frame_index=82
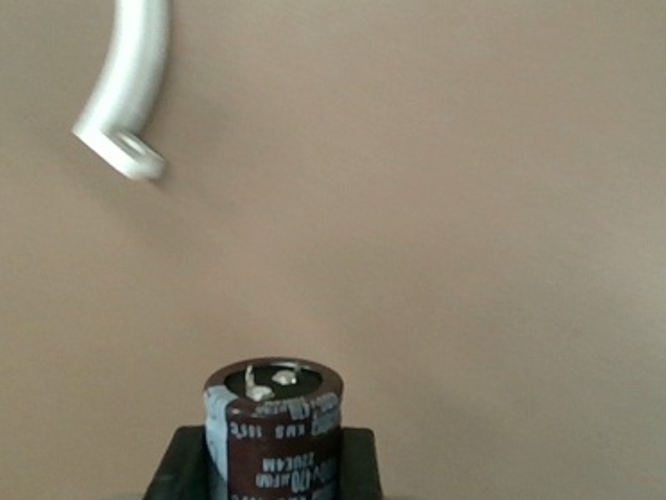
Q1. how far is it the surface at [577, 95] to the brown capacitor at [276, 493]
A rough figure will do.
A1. 19 cm

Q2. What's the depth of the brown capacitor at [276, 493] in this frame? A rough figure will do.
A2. 15 cm

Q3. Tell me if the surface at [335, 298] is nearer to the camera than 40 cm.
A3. Yes

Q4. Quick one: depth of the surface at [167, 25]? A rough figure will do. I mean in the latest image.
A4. 27 cm

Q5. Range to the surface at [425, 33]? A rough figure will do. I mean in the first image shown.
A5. 26 cm

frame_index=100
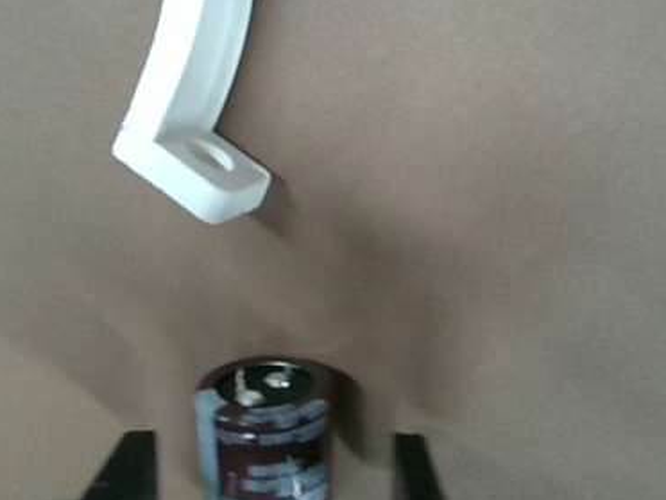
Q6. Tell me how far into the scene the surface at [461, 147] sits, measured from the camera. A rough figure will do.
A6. 14 cm

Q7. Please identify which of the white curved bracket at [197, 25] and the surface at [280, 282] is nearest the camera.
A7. The white curved bracket at [197, 25]

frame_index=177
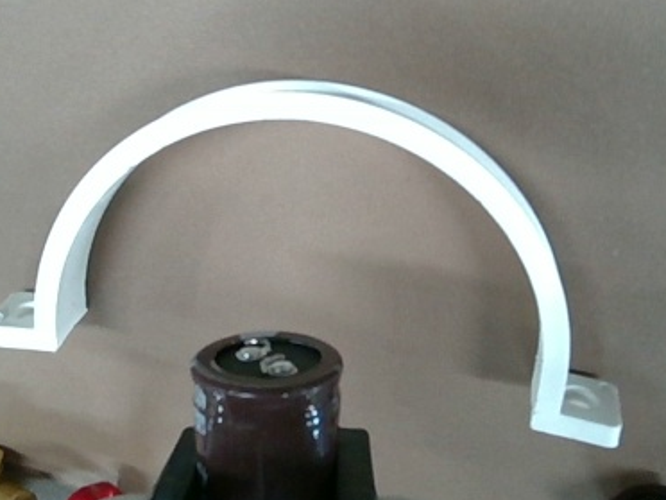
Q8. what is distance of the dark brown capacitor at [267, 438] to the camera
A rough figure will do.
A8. 13 cm

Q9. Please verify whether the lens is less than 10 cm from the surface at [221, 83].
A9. No

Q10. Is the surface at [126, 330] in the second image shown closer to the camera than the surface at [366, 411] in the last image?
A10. Yes

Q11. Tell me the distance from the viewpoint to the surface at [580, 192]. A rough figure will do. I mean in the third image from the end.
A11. 27 cm

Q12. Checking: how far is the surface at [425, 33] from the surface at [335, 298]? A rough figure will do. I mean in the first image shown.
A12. 11 cm

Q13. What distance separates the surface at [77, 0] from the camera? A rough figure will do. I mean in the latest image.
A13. 20 cm

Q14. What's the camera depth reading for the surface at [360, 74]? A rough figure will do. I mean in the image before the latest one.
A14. 14 cm

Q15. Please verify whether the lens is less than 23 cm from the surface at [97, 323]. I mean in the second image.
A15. Yes

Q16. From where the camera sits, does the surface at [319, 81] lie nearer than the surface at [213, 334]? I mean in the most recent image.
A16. Yes

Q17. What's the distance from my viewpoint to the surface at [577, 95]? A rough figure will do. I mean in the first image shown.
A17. 26 cm

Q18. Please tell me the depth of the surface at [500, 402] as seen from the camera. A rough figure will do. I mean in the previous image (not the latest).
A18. 16 cm

